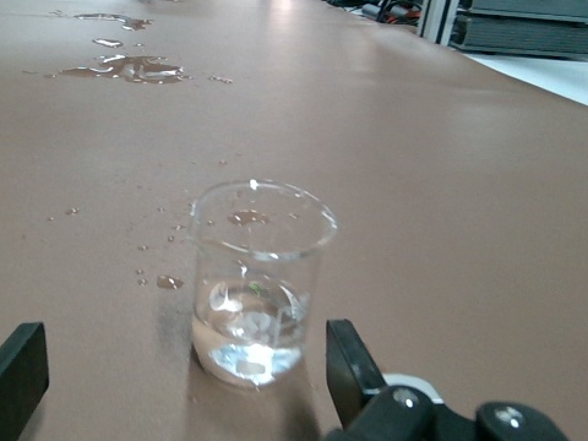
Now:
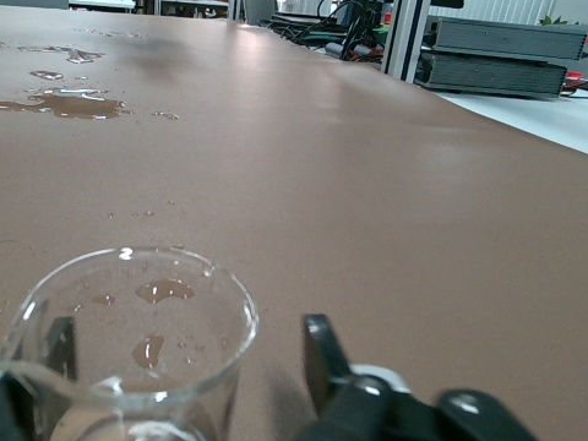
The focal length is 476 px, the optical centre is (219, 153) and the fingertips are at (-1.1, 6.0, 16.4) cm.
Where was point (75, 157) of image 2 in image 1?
[153, 117]
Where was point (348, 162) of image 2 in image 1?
[385, 121]
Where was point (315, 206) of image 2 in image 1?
[357, 158]
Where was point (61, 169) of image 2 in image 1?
[145, 127]
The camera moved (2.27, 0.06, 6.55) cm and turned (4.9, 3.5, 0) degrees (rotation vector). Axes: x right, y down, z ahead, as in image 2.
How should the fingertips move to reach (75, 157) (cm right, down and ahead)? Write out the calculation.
Same point in image 1: (153, 117)
Lens distortion: small
Corrected for the turn = (153, 117) rotated by (-4.9, -3.5, 0) degrees = (123, 158)
Parallax in x = 123 - 75 = 48 px
Pixels from centre = 123 - 219 = -96 px
Depth = (focal length · move right - pixels from centre · move ahead) / parallax = (476 · 2.27 - (-96) · 6.55) / 48 = (1080.52 - (-628.8)) / 48 = 1709.32 / 48 = 35.6 cm
Right of the camera = (x - centre x) · depth / focal length = (75 - 219) · 35.6 / 476 = -10.8 cm
Down from the camera = (y - centre y) · depth / focal length = (157 - 153) · 35.6 / 476 = 0.3 cm
Offset = (right, down, depth) - fingertips = (-10.8, 0.3, 35.6) - (-1.1, 6.0, 16.4) = (-9.7, -5.7, 19.2) cm
Between the fingers? no
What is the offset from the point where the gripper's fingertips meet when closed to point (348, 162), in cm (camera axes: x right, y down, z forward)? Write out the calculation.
Same point in image 1: (385, 121)
Lens distortion: small
Corrected for the turn = (385, 121) rotated by (-4.9, -3.5, 0) degrees = (353, 162)
Parallax in x = 353 - 348 = 5 px, too small to triangulate
Depth ≈ 39.6 cm
Right of the camera = (x - centre x) · depth / focal length = (348 - 219) · 39.6 / 476 = 10.7 cm
Down from the camera = (y - centre y) · depth / focal length = (162 - 153) · 39.6 / 476 = 0.7 cm
Offset = (right, down, depth) - fingertips = (10.7, 0.7, 39.6) - (-1.1, 6.0, 16.4) = (11.8, -5.3, 23.2) cm
Between the fingers? no
